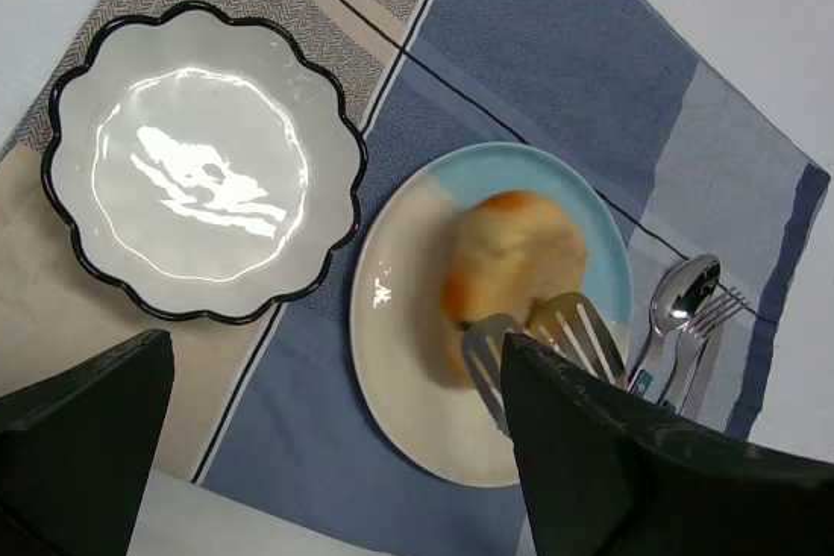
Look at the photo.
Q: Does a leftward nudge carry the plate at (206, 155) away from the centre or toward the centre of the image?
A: away from the centre
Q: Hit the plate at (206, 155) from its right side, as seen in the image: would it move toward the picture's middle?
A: no
